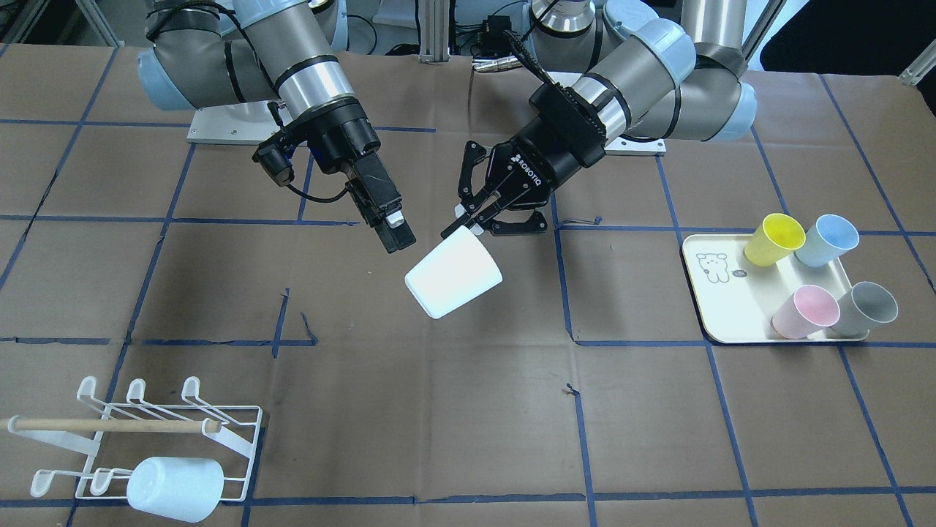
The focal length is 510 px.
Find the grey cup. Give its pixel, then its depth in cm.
(866, 305), 88.0 cm
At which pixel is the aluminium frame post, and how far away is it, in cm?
(433, 15), 109.0 cm
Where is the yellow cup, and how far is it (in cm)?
(777, 236), 93.7 cm
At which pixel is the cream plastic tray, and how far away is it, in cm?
(737, 300), 92.0 cm
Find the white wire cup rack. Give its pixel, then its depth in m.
(127, 436), 0.756 m
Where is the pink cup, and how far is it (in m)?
(812, 309), 0.874 m
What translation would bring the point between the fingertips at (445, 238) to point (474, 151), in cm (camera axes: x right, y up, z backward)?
3.1, 9.2, 0.7
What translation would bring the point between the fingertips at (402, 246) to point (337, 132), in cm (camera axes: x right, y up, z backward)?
-6.2, 11.8, 5.2
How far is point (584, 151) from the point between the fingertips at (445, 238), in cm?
17.1
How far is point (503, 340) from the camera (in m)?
0.863
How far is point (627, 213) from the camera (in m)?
1.008
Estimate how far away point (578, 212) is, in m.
0.997
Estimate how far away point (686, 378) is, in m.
0.843
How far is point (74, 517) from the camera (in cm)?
70.2
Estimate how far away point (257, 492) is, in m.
0.727
